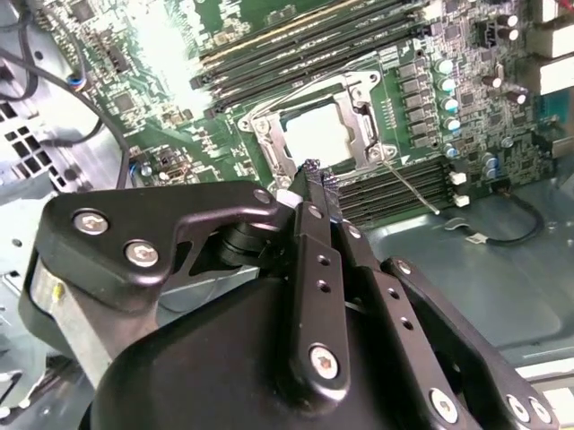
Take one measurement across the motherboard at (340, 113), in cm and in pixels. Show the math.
Physical span ≈ 31.7 cm
Opposite edges: (107, 113), (567, 113)
Span in the image = 567 − 107 = 460 px
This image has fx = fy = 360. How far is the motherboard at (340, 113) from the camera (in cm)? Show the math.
Distance = focal length × physical span / span in the image = 360 × 31.7 / 460 = 24.8 cm
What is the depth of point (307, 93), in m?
0.243
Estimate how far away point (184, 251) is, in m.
0.095
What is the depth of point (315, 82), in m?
0.239
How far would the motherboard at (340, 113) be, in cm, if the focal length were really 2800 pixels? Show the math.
Distance = focal length × physical span / span in the image = 2800 × 31.7 / 460 = 193.0 cm
